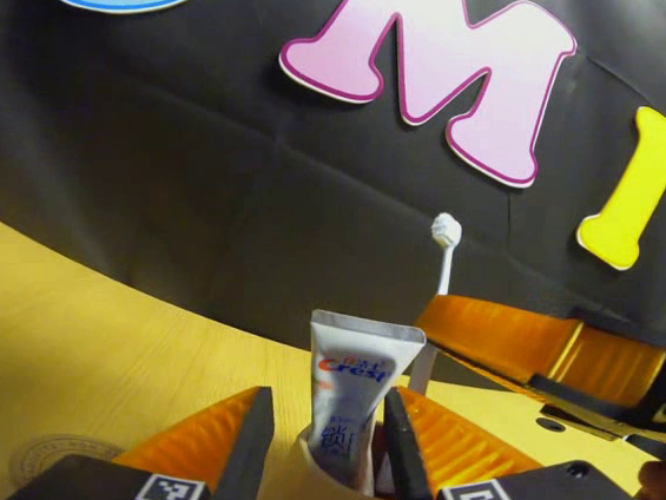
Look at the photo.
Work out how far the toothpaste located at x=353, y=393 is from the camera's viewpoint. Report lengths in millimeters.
134 millimeters.

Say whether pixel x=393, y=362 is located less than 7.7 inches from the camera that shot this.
Yes.

